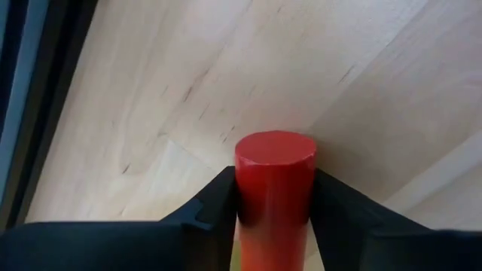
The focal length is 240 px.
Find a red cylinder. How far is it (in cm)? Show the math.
Pixel: (275, 153)
Endpoints: (242, 200), (309, 200)
Apparent span = 309 - 242 = 67 px
Real span ≈ 2.4 cm
Depth = focal length × real span / apparent span = 240 × 2.4 / 67 = 8.6 cm
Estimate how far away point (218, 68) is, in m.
0.082
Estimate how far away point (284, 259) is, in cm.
9.2
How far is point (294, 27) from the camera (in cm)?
7.2
